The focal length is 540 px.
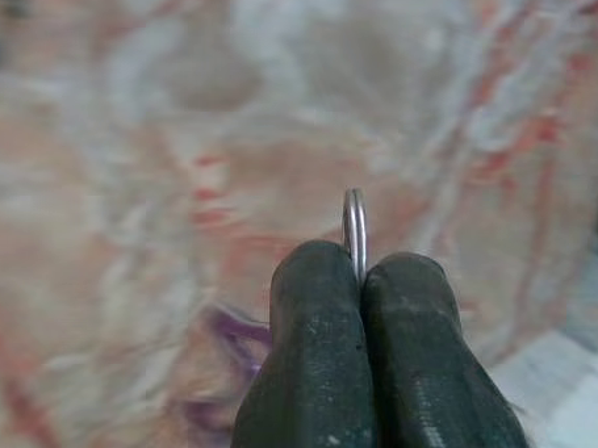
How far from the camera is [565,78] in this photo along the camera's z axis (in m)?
0.565

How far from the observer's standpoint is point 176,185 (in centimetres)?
36.4

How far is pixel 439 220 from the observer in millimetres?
550

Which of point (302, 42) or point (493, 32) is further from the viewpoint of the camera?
point (493, 32)

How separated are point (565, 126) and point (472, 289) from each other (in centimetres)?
22.1

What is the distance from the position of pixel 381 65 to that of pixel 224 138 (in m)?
0.140

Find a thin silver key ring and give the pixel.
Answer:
(354, 231)

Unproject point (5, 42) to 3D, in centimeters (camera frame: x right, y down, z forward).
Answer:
(-14.4, -8.9, 27.3)

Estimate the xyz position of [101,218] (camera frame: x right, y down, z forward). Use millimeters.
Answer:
(-124, -3, 342)

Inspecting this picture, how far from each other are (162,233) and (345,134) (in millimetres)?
161

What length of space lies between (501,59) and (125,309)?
39.1cm

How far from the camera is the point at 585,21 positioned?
540mm

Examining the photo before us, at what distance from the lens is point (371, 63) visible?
0.411 metres

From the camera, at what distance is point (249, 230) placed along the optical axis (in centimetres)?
41.4

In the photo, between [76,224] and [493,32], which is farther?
[493,32]

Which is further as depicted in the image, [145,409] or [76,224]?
[145,409]

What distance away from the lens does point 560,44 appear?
53.4 centimetres

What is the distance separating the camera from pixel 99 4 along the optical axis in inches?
11.43
